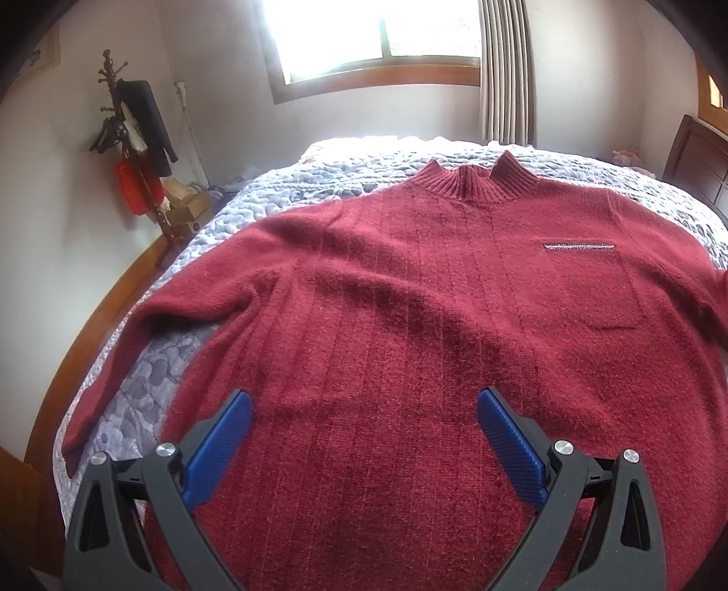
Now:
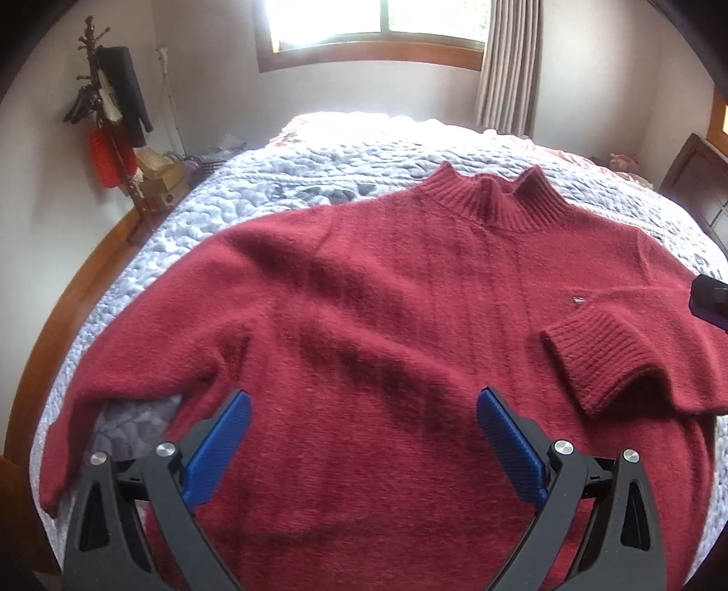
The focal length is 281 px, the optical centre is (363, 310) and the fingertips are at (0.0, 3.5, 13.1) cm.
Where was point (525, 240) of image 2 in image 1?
[498, 208]
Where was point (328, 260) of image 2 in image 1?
[337, 230]
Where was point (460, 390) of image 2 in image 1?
[439, 304]
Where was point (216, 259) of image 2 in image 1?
[251, 236]
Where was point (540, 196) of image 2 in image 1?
[511, 175]
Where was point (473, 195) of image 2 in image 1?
[454, 181]
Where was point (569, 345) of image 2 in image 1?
[541, 277]
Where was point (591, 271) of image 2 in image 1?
[561, 225]
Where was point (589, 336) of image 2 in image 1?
[560, 271]
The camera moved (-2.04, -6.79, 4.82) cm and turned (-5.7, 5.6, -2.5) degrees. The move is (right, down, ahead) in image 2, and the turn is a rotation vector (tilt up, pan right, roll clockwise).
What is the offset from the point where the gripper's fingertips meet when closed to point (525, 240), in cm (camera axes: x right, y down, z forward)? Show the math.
In image 1: (498, 208)
Lens distortion: too large to triangulate
Depth by eye ~ 21.6 cm
Right of the camera ~ 14.5 cm
Down from the camera ~ -6.2 cm
Offset = (right, down, depth) - fingertips = (14.5, -6.2, 21.6) - (0.0, 3.5, 13.1) = (14.5, -9.7, 8.5) cm
Between the fingers? no
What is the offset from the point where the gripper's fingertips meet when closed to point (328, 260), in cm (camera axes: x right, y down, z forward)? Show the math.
In image 1: (337, 230)
Lens distortion: small
Without the rotation = (337, 230) rotated by (5.7, -5.6, 2.5) degrees = (312, 196)
Parallax in y = 196 - 260 = -64 px
Pixels from centre = 196 - 310 = -114 px
Depth = (focal length * move down - pixels from centre * move ahead) / parallax = (281 * (-6.79) - (-114) * 4.82) / (-64) = (-1907.99 - (-549.48)) / (-64) = -1358.51 / (-64) = 21.2 cm
Right of the camera = (x - centre x) * depth / focal length = (328 - 363) * 21.2 / 281 = -2.6 cm
Down from the camera = (y - centre y) * depth / focal length = (260 - 310) * 21.2 / 281 = -3.8 cm
Offset = (right, down, depth) - fingertips = (-2.6, -3.8, 21.2) - (0.0, 3.5, 13.1) = (-2.6, -7.3, 8.1) cm
Between the fingers? no
